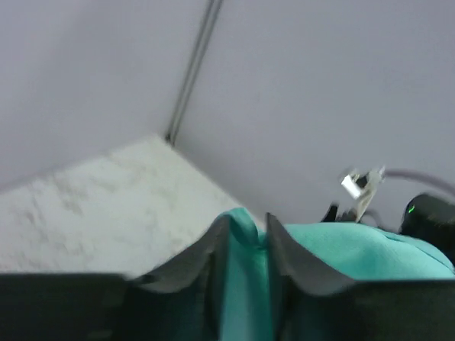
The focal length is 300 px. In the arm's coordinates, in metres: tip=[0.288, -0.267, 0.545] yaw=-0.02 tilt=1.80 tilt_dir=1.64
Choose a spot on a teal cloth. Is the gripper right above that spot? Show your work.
Teal cloth: at (245, 312)
Going straight down, the gripper lands: below the picture
Offset right in the picture: about 0.005 m
Offset up in the picture: about -0.042 m (as if seen from straight overhead; perspective puts the point's pixel above the landing spot)
Picture right, in the arm's axes = (cos(yaw), sin(yaw)) = (cos(-0.02), sin(-0.02)) = (1.000, -0.020)
Picture up, in the arm's axes = (-sin(yaw), cos(yaw)) = (0.020, 1.000)
Move = offset right * picture right + offset up * picture up = 0.005 * (1.000, -0.020) + (-0.042) * (0.020, 1.000) = (0.004, -0.042) m
Goal = tip + move = (0.288, -0.267) + (0.004, -0.042) = (0.292, -0.309) m
Distance to move = sqrt(0.004^2 + (-0.042)^2) = 0.042 m
Lined up (within 0.02 m)? 0.042 >= 0.02, so no
